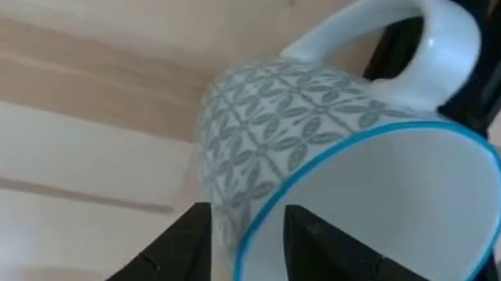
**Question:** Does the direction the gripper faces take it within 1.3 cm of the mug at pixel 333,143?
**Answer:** no

